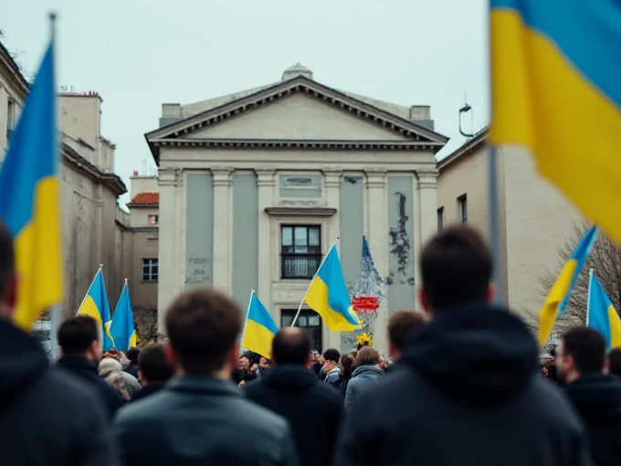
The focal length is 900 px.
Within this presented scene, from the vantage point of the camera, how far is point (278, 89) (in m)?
40.5

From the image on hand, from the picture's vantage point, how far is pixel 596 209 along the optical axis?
4.12 meters

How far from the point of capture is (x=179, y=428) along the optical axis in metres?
3.11

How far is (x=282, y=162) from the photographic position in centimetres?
4052

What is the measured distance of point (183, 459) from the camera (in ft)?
10.00

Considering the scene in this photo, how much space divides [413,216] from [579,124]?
120 feet

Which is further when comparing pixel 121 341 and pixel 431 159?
pixel 431 159

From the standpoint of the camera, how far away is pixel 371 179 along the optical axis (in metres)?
40.8

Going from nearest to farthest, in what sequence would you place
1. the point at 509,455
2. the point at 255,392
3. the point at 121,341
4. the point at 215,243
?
1. the point at 509,455
2. the point at 255,392
3. the point at 121,341
4. the point at 215,243

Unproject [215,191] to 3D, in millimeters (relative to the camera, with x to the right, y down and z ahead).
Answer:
(-4206, -1849, 39933)

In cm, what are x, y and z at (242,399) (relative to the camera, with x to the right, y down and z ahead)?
(-25, 61, 328)

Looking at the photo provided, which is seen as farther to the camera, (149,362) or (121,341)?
(121,341)

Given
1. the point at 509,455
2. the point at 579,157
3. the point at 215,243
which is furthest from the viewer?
the point at 215,243

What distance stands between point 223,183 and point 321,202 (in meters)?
4.45

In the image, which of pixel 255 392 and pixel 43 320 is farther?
pixel 43 320

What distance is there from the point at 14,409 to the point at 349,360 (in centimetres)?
898

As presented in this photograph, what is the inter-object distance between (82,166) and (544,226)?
23.5 m

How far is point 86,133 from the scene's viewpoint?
50.2m

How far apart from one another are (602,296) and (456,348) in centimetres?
825

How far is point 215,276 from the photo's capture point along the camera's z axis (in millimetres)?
39476

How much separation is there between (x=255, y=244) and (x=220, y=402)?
1442 inches

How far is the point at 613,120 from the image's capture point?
14.0ft

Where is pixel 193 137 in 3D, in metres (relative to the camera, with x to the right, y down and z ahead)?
(-5.23, -4.25, 39.93)
